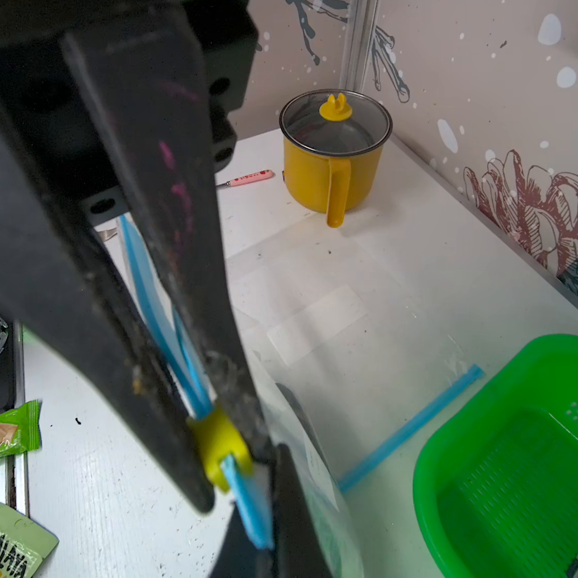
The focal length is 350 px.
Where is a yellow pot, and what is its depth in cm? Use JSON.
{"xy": [336, 125], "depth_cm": 52.4}
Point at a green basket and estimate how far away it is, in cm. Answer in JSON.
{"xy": [575, 460], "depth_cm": 37.3}
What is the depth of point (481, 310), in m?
0.49
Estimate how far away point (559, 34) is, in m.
0.45
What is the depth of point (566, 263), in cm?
52.3
